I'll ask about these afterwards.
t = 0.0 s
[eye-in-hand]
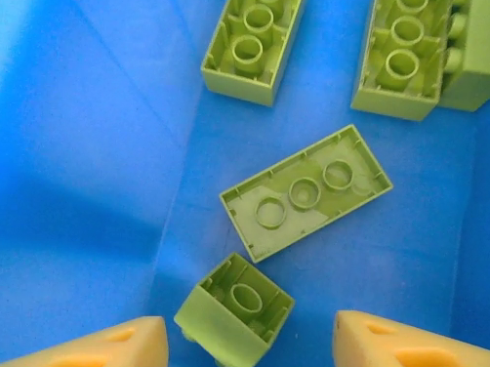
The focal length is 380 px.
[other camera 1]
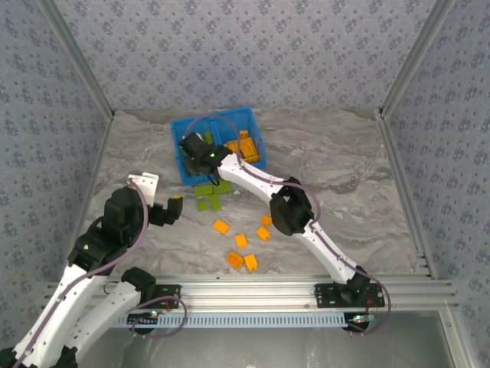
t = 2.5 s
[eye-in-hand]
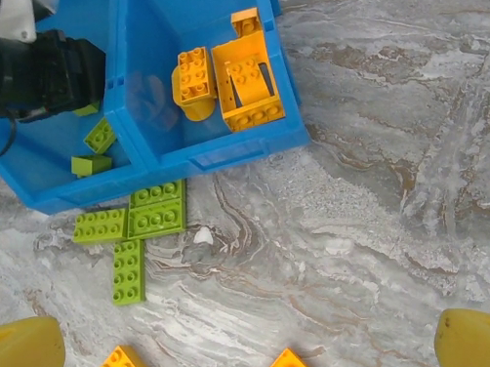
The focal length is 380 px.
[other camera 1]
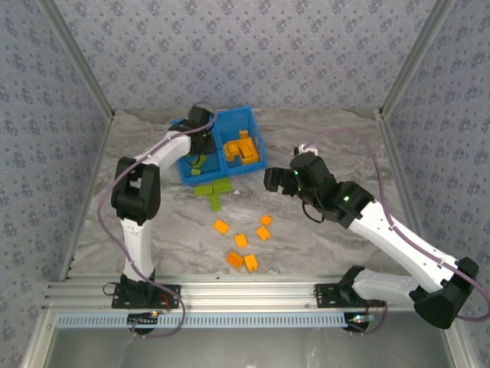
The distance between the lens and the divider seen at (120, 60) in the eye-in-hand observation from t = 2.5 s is 35.4 cm.
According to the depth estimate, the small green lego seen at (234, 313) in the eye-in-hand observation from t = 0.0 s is 13.3 cm from the camera.
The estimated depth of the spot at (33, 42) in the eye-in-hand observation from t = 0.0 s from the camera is 7.2 cm.
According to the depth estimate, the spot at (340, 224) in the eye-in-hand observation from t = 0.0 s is 16.3 cm from the camera.
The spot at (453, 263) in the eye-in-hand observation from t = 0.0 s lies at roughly 15.7 cm from the camera.
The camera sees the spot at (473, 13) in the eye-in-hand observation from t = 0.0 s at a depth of 14.9 cm.
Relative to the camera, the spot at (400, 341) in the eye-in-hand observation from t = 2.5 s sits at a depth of 29.3 cm.
